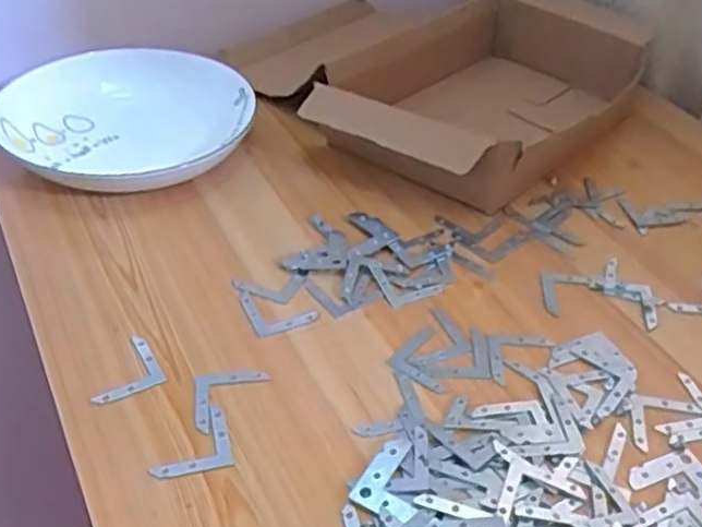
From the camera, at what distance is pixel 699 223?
23.14 inches

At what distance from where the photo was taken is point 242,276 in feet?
1.667

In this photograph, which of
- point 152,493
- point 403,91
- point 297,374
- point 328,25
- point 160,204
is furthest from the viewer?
point 328,25

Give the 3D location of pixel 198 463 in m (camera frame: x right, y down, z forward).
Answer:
(-0.081, 0.106, 0.385)

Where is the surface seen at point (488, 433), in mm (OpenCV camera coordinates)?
(78, 96, 403)

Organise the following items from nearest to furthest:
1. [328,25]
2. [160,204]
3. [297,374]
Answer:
[297,374] < [160,204] < [328,25]

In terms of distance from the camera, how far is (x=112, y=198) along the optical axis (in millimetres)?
575

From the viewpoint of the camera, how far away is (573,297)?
0.508 m

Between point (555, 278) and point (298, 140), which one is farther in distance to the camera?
point (298, 140)

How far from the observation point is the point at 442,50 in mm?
778

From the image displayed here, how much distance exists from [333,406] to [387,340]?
2.71 inches

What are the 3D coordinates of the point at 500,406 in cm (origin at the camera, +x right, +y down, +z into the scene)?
(8.8, 8.4, 41.9)

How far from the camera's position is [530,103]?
75.8 cm

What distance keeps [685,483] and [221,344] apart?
0.282 m

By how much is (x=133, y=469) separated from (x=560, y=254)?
341mm

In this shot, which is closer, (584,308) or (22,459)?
(584,308)

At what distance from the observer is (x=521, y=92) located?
77.1cm

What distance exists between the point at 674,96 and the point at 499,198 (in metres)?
0.353

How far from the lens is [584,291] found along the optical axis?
1.688 feet

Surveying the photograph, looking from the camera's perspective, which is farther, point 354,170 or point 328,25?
point 328,25

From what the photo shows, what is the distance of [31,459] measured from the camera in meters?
0.609

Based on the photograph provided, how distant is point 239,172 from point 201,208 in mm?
59

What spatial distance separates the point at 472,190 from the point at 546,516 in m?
0.278
